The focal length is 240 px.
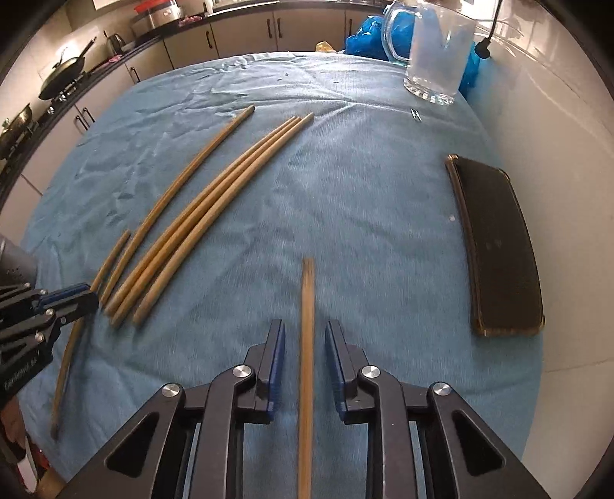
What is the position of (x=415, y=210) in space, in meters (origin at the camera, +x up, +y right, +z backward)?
(0.041, 0.084, -0.158)

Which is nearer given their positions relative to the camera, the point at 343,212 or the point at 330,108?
the point at 343,212

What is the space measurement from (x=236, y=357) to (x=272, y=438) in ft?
0.170

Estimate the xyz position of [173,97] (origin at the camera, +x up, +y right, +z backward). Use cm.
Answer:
(26.3, -20.2, -25.7)

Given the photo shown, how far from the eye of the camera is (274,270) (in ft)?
0.473

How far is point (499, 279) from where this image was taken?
0.414ft

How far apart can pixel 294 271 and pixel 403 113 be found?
0.220 meters

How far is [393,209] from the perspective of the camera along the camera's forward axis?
0.520 feet

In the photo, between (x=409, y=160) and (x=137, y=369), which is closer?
(x=137, y=369)

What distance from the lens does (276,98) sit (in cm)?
22.3

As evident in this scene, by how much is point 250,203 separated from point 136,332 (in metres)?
0.126

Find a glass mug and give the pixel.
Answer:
[438, 53]

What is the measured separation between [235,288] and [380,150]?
16.5cm

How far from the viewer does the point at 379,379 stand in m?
0.073

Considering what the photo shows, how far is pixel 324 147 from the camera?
18.4 centimetres

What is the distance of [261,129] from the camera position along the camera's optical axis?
199 mm

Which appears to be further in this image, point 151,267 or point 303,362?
point 151,267

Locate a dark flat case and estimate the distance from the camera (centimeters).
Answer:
(495,245), 13.5 centimeters

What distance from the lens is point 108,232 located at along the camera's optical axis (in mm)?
164
